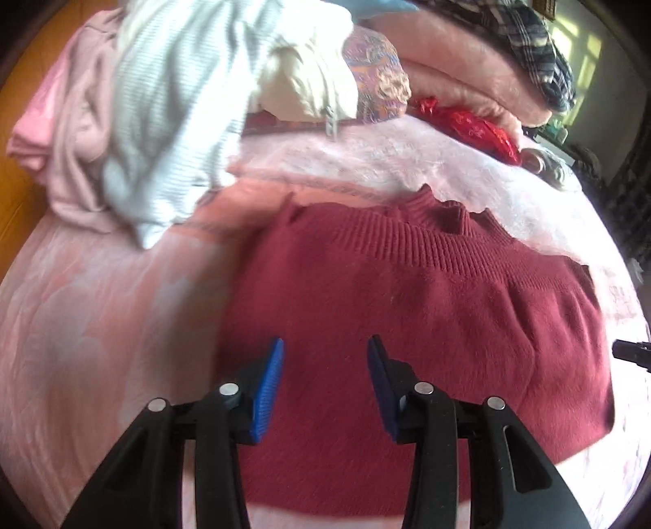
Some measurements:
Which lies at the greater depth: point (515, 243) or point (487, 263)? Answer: point (515, 243)
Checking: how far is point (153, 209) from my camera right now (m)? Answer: 0.209 meters
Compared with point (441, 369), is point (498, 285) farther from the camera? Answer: yes
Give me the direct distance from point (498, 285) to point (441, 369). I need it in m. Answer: 0.113 meters
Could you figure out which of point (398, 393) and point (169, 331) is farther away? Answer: point (169, 331)
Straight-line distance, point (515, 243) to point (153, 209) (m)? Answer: 0.436 meters
